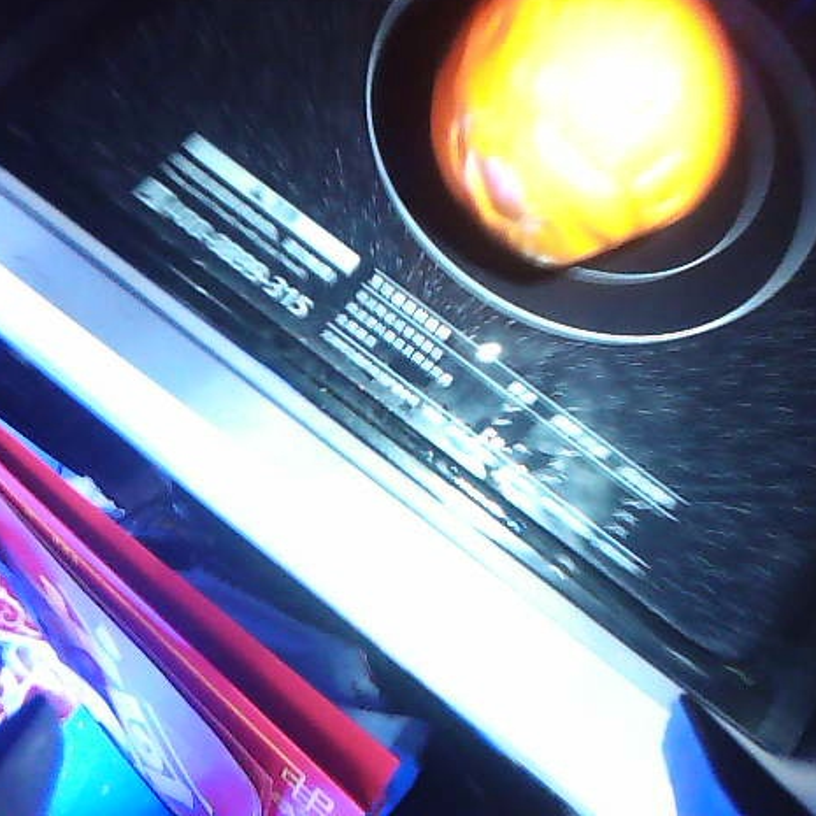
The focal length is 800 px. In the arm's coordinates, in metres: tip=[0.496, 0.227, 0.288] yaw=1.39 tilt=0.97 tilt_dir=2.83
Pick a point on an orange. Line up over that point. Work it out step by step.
Orange: at (586, 114)
Going straight down, the gripper lands at: (295, 726)
Gap right in the picture ≈ 0.048 m
Gap up in the picture ≈ 0.130 m
Picture right, in the arm's axes = (cos(yaw), sin(yaw)) = (cos(1.39), sin(1.39)) = (0.180, 0.984)
Picture up, in the arm's axes = (-sin(yaw), cos(yaw)) = (-0.984, 0.180)
Move = gap right × picture right + gap up × picture up = 0.048 × (0.180, 0.984) + 0.130 × (-0.984, 0.180) = (-0.119, 0.071) m
Goal = tip + move = (0.496, 0.227) + (-0.119, 0.071) = (0.377, 0.298) m
Length of the move = √((-0.119)² + 0.071²) = 0.139 m
Lined up before the move (within 0.02 m)? 0.139 ≥ 0.02, so no
